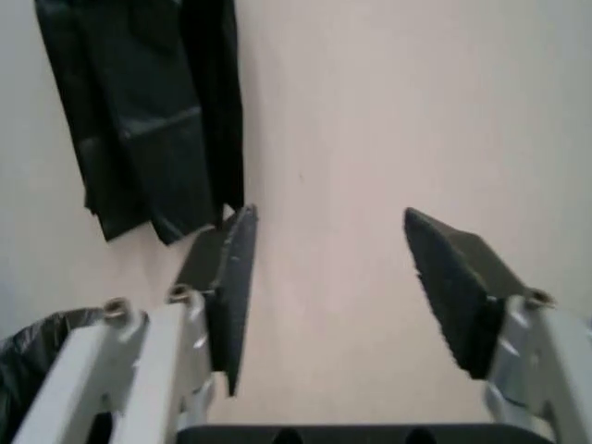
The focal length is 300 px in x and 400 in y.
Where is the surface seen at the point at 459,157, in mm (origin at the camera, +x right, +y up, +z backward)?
(245, 72, -436)

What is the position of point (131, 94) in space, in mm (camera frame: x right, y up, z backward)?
(-209, 126, -390)

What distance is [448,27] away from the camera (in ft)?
1.295

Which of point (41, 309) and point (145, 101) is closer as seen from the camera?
point (145, 101)

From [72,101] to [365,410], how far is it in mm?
602

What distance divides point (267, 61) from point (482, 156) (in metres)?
0.328

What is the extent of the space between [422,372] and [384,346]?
0.262ft

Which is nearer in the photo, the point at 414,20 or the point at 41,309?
the point at 414,20

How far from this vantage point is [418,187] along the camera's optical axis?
0.452 metres

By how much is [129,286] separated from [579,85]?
2.392 feet

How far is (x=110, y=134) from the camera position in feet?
1.351

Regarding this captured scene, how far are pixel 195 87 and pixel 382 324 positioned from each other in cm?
40.7

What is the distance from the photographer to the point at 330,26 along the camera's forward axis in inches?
16.02

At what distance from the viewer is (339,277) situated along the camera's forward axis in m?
0.499

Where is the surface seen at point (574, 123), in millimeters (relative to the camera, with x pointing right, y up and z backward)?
(393, 104, -411)

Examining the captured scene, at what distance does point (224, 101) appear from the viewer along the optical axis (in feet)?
1.286

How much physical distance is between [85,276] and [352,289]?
1.564 feet

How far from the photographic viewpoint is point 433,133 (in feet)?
1.412

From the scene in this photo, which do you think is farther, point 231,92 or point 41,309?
point 41,309

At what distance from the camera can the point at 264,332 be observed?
0.540m

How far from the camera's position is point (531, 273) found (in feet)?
1.540
